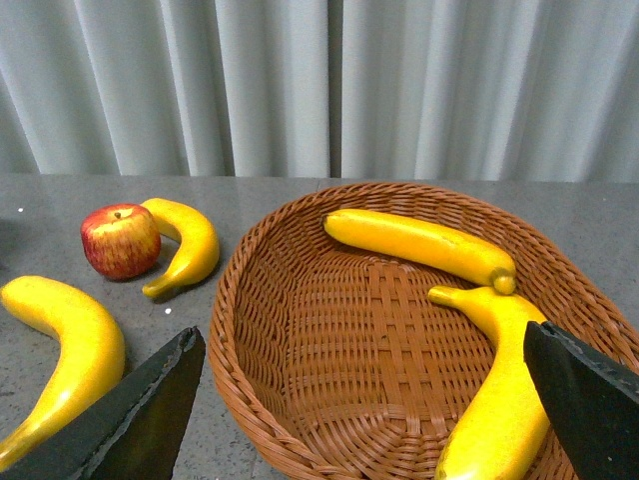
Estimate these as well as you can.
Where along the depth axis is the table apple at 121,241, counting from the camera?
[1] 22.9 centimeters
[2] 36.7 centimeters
2
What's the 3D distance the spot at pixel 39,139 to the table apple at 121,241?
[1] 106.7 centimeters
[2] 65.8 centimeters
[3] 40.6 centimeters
3
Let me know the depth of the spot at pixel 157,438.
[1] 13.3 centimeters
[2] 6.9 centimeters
2
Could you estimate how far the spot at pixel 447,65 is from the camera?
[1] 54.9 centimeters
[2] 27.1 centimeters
1
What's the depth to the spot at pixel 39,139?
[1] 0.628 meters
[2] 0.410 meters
1
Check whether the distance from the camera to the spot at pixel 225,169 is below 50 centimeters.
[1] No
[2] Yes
1
